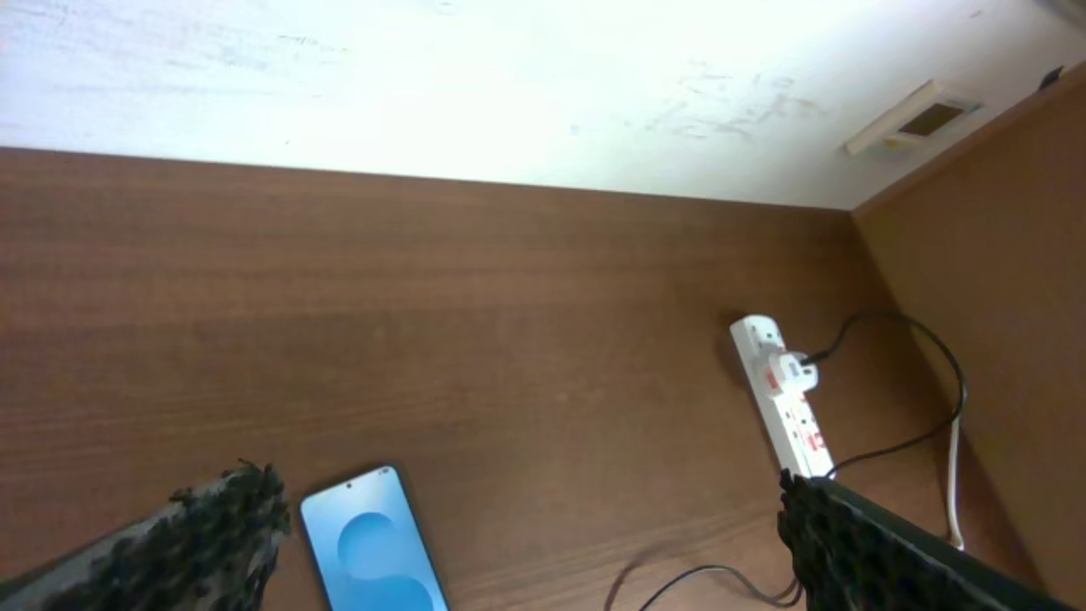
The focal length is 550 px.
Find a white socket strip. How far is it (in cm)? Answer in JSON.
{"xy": [805, 459], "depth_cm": 61.8}
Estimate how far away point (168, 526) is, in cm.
7.2
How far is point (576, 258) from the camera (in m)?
0.62
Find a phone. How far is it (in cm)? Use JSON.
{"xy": [379, 576], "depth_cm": 39.3}
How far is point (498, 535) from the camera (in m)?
0.45
